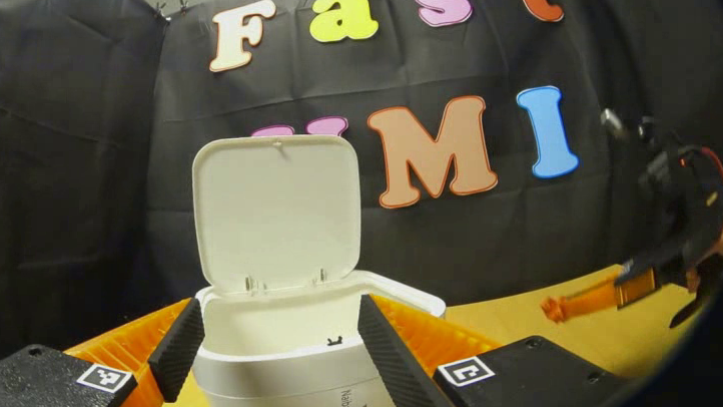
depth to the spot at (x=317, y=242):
36.3 cm
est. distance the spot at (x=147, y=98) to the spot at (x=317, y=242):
89.7 cm
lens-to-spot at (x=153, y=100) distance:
85.8 cm
